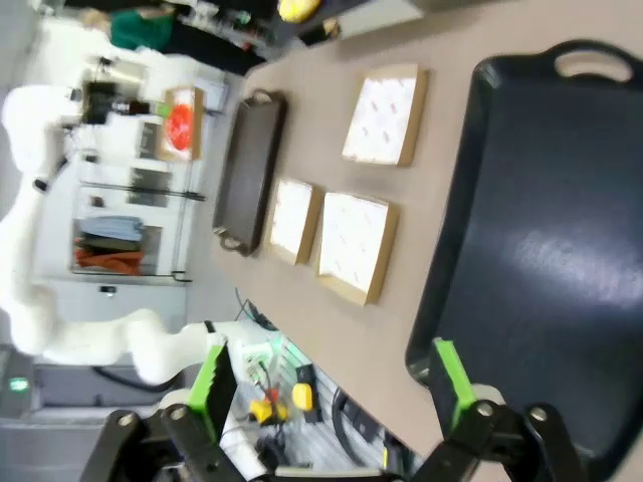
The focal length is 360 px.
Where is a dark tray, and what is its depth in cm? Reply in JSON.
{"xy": [246, 180], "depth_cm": 87.7}
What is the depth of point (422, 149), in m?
0.455
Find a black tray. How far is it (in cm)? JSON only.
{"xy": [534, 286], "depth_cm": 32.1}
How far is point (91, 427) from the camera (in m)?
2.953
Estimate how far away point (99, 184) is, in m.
3.276
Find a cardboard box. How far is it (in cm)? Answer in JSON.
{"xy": [299, 200], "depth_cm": 65.6}
